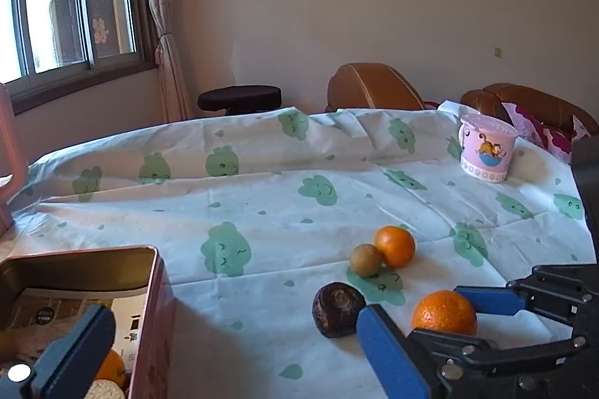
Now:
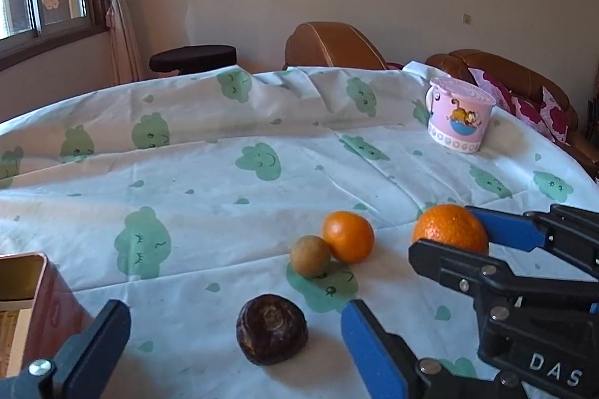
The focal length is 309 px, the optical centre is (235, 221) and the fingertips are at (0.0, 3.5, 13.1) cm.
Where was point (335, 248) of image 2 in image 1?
[385, 254]
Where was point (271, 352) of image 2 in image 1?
[340, 325]
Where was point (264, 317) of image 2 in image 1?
[335, 298]
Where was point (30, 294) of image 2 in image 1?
[125, 285]
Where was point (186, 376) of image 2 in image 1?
[270, 347]
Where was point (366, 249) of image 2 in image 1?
[409, 256]
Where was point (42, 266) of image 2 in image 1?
[153, 256]
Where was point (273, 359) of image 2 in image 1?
[342, 332]
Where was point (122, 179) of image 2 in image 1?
[200, 201]
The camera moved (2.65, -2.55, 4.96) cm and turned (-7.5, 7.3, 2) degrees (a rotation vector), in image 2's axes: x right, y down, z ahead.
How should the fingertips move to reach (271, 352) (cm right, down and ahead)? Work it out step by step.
Match in image 1: (340, 325)
Lens distortion: large, but it mostly cancels out here
With the camera's turn undone = (340, 325) rotated by (7.5, -7.3, -2) degrees = (298, 276)
Shift in y = 276 - 352 = -76 px
Pixels from centre = 276 - 221 = 55 px
Depth = (focal length × move down - pixels from centre × move ahead) / shift = (309 × (-2.55) - 55 × 4.96) / (-76) = (-787.95 - 272.8) / (-76) = -1060.75 / (-76) = 14.0 cm
Right of the camera ≈ 1.7 cm
Down from the camera ≈ 6.3 cm
From the fingertips = (right, down, depth) - fingertips = (1.7, 6.3, 14.0) - (0.0, 3.5, 13.1) = (1.7, 2.8, 0.9) cm
Between the fingers? no
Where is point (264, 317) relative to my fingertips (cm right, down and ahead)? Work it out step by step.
Match in image 1: (335, 298)
Lens distortion: small
With the camera's turn undone = (335, 298) rotated by (7.5, -7.3, -2) degrees = (293, 252)
Shift in y = 252 - 317 = -65 px
Pixels from centre = 252 - 221 = 31 px
Depth = (focal length × move down - pixels from centre × move ahead) / shift = (309 × (-2.55) - 31 × 4.96) / (-65) = (-787.95 - 153.76) / (-65) = -941.71 / (-65) = 14.5 cm
Right of the camera ≈ 1.5 cm
Down from the camera ≈ 4.7 cm
From the fingertips = (right, down, depth) - fingertips = (1.5, 4.7, 14.5) - (0.0, 3.5, 13.1) = (1.5, 1.2, 1.4) cm
Between the fingers? maybe
